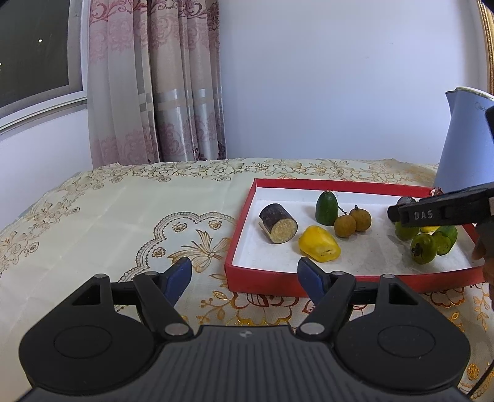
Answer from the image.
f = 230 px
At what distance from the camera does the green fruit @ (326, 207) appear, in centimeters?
27.0 centimeters
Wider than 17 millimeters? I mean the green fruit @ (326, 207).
yes
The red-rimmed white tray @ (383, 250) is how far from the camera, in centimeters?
23.1 centimeters
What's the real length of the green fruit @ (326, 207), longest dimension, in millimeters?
43 millimeters
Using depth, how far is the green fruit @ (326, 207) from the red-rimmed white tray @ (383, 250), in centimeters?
8.8 centimeters
